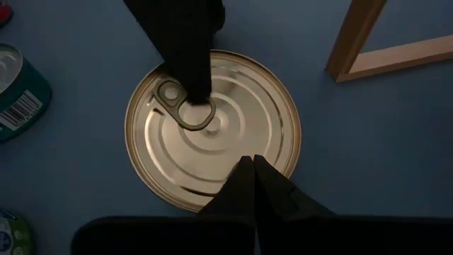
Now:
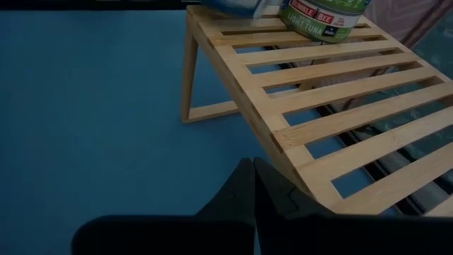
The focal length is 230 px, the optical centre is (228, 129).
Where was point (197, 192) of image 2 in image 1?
[397, 183]
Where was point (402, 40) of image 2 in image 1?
out of view
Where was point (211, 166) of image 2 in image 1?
[417, 126]
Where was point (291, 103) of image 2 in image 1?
out of view
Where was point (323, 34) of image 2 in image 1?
out of view
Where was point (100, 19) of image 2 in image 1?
out of view
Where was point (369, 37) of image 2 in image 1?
out of view
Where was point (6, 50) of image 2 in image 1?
out of view
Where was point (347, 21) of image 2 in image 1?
out of view
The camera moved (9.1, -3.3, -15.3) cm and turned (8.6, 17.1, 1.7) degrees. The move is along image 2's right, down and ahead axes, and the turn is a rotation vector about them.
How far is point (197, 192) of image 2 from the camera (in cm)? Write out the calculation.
Same point in image 1: (397, 183)
Lens distortion: small
Without the rotation = (397, 183) rotated by (-8.6, -17.1, -1.7) degrees = (314, 206)
Parallax in x = 314 − 197 = 117 px
Pixels from centre = 314 − 228 = 86 px
Depth = (focal length × move right − pixels from centre × move ahead) ÷ parallax = (230 × 9.1 − 86 × (-15.3)) ÷ 117 = (2093 − (-1315.8)) ÷ 117 = 3408.8 ÷ 117 = 29.1 cm
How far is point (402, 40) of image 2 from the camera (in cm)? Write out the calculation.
Same point in image 1: out of view, so can't triangulate
Depth ≈ 134.7 cm
